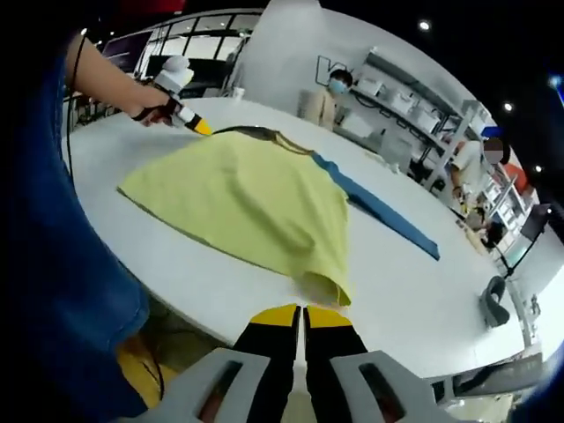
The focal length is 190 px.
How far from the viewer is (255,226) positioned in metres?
0.218

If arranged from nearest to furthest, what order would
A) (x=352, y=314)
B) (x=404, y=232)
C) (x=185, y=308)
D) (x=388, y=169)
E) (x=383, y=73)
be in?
(x=185, y=308)
(x=352, y=314)
(x=404, y=232)
(x=388, y=169)
(x=383, y=73)

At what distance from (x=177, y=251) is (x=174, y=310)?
6.1 centimetres

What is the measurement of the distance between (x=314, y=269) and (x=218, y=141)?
13.00 inches

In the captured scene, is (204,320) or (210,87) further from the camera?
(210,87)

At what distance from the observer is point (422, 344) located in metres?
0.163

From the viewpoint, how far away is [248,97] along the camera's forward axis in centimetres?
227.8

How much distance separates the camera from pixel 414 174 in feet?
6.717

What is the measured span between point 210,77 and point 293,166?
3699mm

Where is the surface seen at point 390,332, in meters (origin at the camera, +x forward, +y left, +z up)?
(0.169, -0.114, -0.131)

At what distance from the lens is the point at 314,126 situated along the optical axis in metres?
0.992

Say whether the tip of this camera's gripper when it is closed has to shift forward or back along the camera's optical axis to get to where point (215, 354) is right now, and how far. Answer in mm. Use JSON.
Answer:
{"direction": "back", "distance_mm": 74}

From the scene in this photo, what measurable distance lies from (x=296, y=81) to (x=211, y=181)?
277.0cm

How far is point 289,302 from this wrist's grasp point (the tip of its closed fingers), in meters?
0.044

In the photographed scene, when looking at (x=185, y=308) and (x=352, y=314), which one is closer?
(x=185, y=308)

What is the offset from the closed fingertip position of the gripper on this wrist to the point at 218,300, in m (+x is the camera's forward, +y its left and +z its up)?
(0.012, 0.075, -0.013)

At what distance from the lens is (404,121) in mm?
2080

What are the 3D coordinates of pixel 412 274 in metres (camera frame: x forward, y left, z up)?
(0.270, -0.208, -0.094)

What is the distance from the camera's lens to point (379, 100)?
1.623 m

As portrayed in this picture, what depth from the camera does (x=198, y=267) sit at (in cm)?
15.4

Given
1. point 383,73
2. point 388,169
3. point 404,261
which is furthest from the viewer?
point 383,73

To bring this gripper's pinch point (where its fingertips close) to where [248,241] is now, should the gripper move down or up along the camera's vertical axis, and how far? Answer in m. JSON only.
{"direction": "up", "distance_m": 0.033}

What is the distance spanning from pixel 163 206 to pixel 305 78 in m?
2.862

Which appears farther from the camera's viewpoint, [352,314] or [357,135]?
[357,135]

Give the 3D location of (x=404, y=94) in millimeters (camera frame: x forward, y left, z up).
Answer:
(1529, -1305, 1486)

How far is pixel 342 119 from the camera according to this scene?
213.0 cm

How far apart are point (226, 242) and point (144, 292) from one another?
10.2 cm
